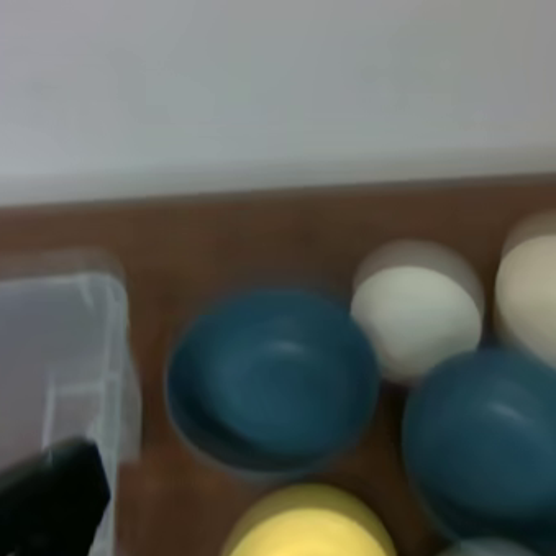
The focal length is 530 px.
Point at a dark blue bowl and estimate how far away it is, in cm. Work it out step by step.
Location: (510, 437)
Endpoints: (492, 536), (533, 359)
Span in pixels = sqrt((533 - 492)^2 + (536 - 359)^2) = 182 px
Actual span ≈ 14.3 cm
Distance = focal length * actual span / span in pixels = 530 * 14.3 / 182 = 41.6 cm
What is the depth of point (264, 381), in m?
0.469
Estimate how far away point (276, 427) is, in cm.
44.6
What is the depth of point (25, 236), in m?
0.545
